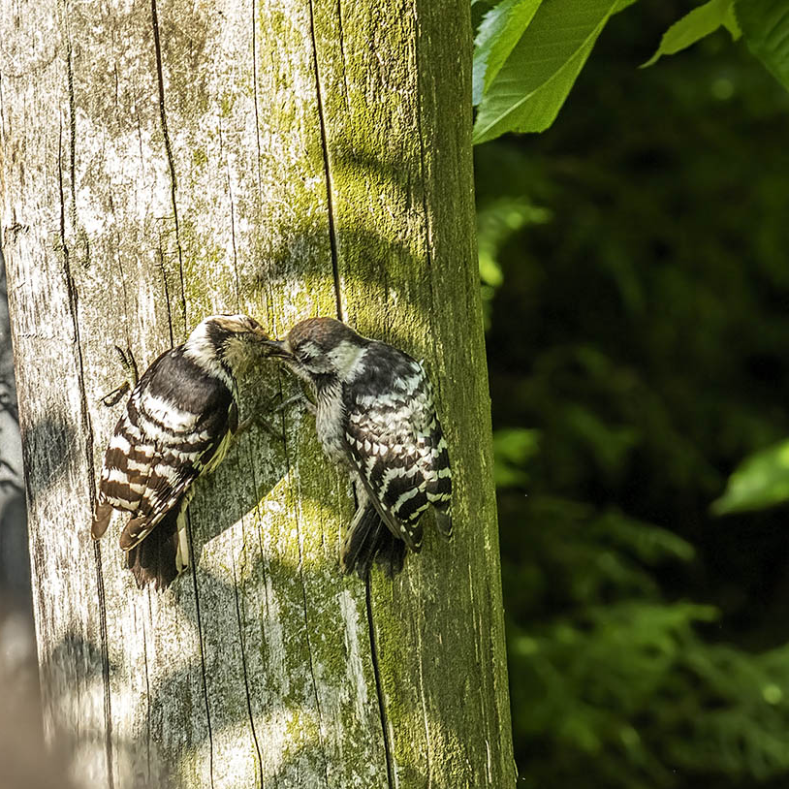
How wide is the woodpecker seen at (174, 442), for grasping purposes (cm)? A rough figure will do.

5cm

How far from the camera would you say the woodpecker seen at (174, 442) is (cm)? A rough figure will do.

74cm

